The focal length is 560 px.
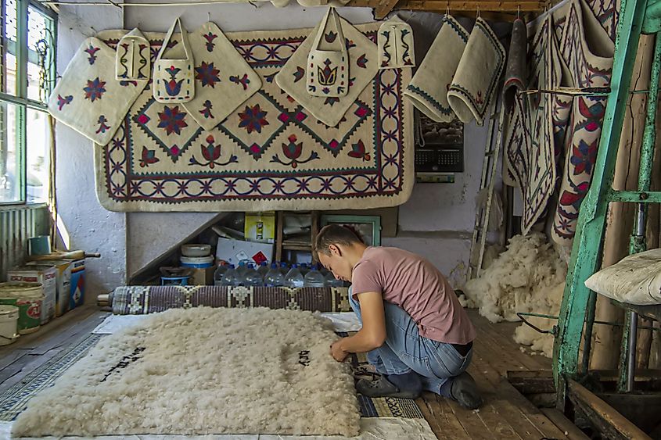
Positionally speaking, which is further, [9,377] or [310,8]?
[310,8]

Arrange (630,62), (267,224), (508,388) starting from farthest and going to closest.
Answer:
1. (267,224)
2. (508,388)
3. (630,62)

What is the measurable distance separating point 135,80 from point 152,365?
2154 millimetres

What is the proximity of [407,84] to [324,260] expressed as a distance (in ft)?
6.25

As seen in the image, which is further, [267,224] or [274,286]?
[267,224]

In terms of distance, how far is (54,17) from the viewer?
3875 mm

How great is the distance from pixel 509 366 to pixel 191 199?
2.31 meters

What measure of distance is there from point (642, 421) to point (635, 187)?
984 mm

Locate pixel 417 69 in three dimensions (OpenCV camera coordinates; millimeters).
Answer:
(586, -1018, 3801)

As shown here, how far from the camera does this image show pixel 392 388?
2287 mm

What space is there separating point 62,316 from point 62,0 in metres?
2.15

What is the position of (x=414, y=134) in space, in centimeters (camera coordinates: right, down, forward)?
(58, -60, 390)

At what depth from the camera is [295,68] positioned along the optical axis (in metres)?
3.79

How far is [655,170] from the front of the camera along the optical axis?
7.86ft

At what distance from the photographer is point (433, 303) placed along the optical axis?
215 cm

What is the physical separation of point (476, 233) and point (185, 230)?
216cm

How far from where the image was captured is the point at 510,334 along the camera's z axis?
334cm

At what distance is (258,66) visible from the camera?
3838mm

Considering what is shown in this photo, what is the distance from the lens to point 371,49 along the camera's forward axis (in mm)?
3789

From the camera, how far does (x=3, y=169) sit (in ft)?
11.3

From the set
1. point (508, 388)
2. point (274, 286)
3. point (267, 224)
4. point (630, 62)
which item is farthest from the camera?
point (267, 224)

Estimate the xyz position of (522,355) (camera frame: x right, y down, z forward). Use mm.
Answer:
(1008, 709, 2953)
